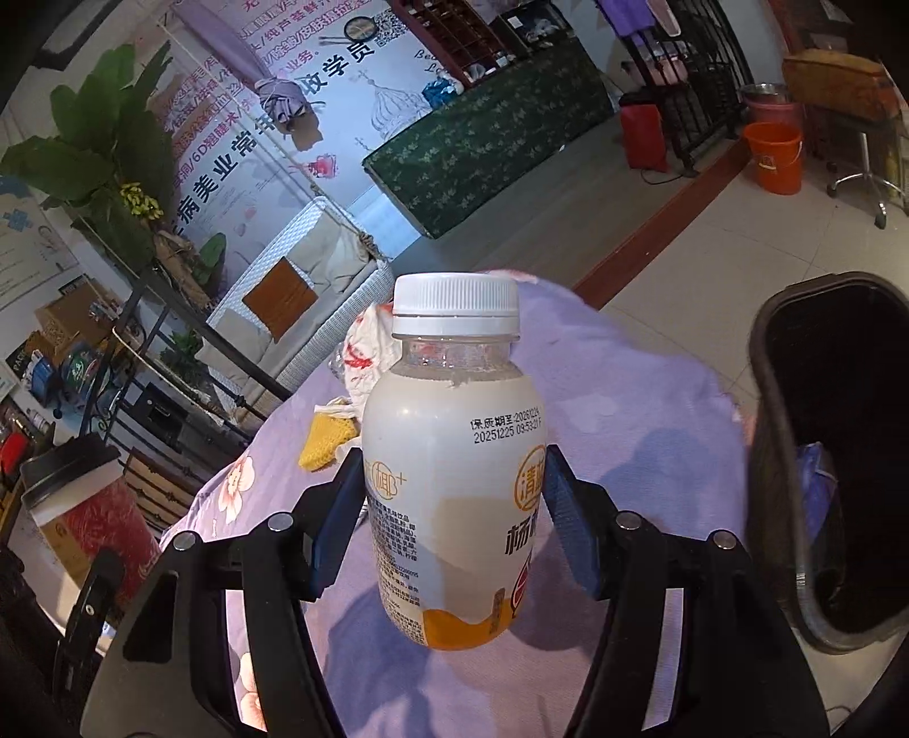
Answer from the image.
[request] To bring the cloth at column 625, row 408 to the middle of the view, should the image content be dragged left or right?
[reply] left
[request] Hit the cloth at column 625, row 408 sideways toward the farthest side edge of the frame. Which way is that, right or left?
[reply] left
